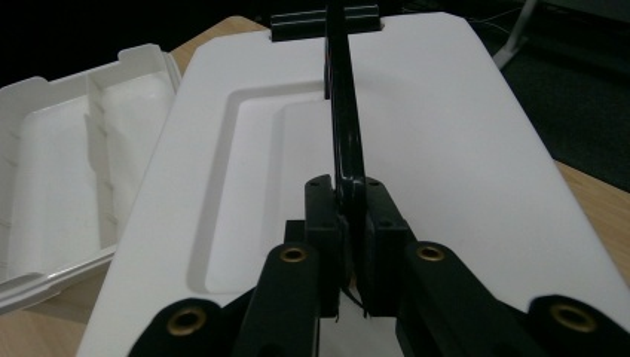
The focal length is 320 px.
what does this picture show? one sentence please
a black robot gripper is positioned around a long, thin black bar above a big white panel, with an open white tray off to the left.

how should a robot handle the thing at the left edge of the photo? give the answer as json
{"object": "open white tray", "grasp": "pinch the rim or the inner divider", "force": "gentle", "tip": "keep it level while lifting and don't squeeze the thin walls hard"}

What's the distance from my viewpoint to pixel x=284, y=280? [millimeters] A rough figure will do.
62 mm

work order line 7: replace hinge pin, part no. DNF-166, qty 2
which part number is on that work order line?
the part number is DNF-166.

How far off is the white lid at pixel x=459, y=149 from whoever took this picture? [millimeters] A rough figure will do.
149 mm

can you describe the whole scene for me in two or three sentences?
a black two-sided gripper points up from the bottom of the view, with a thin black bar running away between its jaws. below it is a large white panel with a shallow recess, and an open white tray with a divider sits on the left. there's a light wood surface underneath, and the background is dark.

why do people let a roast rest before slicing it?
resting helps the meat hold on to its juices, so less runs out when you cut it.

